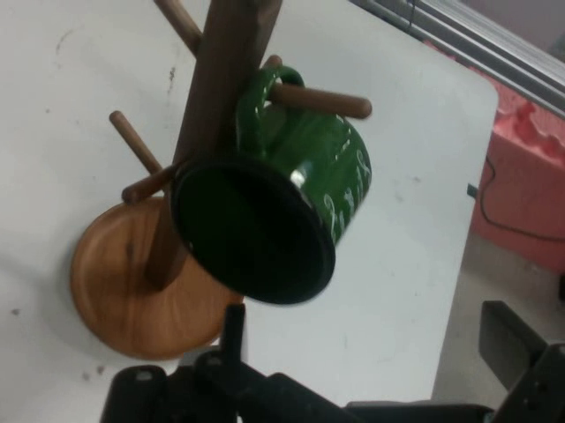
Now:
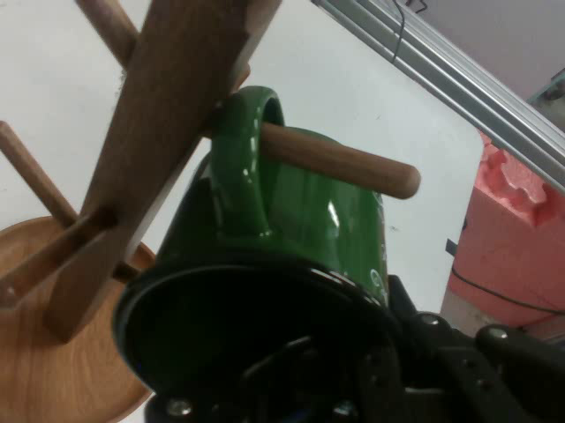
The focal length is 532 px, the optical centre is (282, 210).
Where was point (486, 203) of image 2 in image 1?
[519, 153]
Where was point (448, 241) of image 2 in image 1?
[469, 185]
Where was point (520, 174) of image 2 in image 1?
[550, 122]
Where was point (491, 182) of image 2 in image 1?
[522, 133]
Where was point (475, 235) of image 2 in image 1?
[512, 186]
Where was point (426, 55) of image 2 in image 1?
[441, 19]
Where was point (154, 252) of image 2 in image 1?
hidden
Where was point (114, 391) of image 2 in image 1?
[198, 323]
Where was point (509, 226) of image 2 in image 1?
[544, 172]
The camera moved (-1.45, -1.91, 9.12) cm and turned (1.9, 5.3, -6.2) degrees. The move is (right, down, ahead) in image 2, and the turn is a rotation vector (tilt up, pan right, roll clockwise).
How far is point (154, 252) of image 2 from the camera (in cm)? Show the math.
Match in image 1: hidden, so can't triangulate
Depth by eye ~ 43.5 cm
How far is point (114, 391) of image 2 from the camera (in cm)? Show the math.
Match in image 1: (198, 323)
Lens distortion: small
Without the rotation = (198, 323) rotated by (-1.9, -5.3, 6.2) degrees = (133, 331)
Disparity in y = 331 - 391 = -60 px
Pixels from centre = 331 - 210 = 121 px
Depth = (focal length * move down - pixels from centre * move ahead) / disparity = (532 * (-1.91) - 121 * 9.12) / (-60) = (-1016.12 - 1103.52) / (-60) = -2119.64 / (-60) = 35.3 cm
